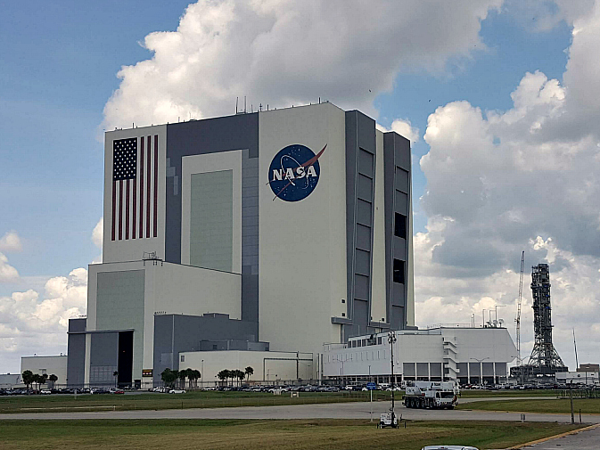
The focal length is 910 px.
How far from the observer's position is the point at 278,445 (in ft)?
182

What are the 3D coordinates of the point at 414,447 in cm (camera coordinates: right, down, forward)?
(700, 1369, 5522)

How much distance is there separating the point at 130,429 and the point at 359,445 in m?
24.4

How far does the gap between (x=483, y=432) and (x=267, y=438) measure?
17524 millimetres

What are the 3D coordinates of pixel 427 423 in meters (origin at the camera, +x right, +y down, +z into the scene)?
(11.15, 17.44, 78.75)

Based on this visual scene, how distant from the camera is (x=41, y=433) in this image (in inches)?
2814

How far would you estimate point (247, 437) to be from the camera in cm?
6183

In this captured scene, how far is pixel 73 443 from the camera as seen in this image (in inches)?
2351

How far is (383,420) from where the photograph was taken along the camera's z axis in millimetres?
74225

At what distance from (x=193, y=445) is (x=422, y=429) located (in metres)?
22.6

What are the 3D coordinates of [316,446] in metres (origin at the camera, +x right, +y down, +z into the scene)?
(1.00, 13.51, 55.17)

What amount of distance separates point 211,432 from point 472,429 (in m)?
20.3

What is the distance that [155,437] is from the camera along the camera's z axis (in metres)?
64.3

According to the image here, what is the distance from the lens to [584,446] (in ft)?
184

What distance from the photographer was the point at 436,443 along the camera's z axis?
57.6 m

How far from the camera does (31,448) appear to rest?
56832mm
